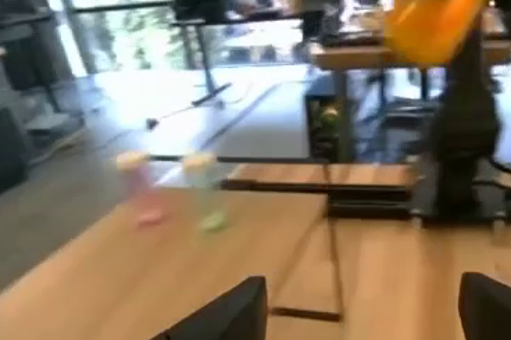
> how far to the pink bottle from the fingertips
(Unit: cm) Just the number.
35.2
